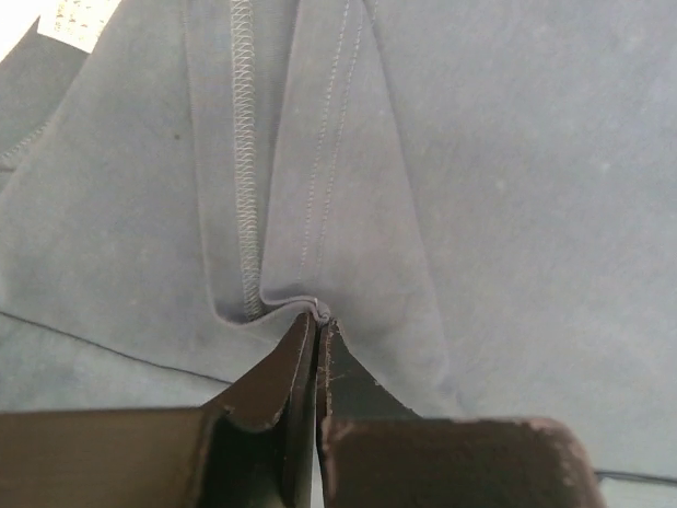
Along the camera's viewing axis, point (x=580, y=138) is 15.9 centimetres out.
The range from the camera to point (x=299, y=194) is 15.6 centimetres.
The vector from point (x=299, y=194) to point (x=90, y=232) has a length of 7.7 centimetres.
Along the camera's viewing axis, point (x=512, y=96) is 15.3 centimetres out.
In this image, the depth of point (x=90, y=232) is roughly 15.5 centimetres.
In the depth comparison of point (x=377, y=25) and point (x=139, y=390), the closer one is point (x=377, y=25).
In this image, the depth of point (x=645, y=118) is roughly 15.8 centimetres.
